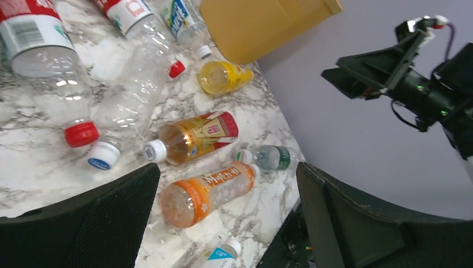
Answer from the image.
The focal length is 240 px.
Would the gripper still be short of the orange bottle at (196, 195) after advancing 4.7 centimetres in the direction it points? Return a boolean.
True

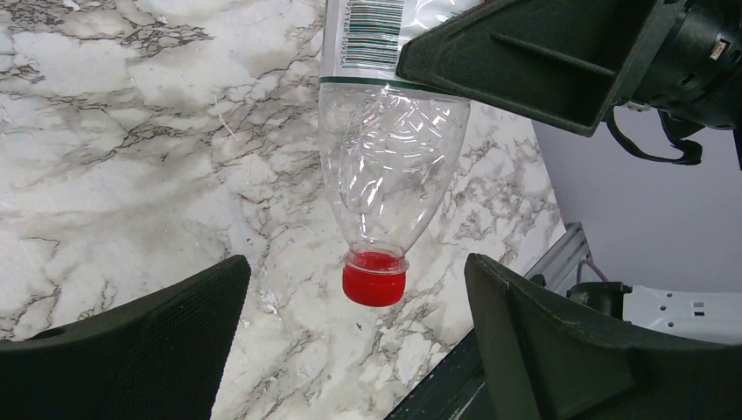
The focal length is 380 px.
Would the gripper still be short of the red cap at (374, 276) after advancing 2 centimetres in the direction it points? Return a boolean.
False

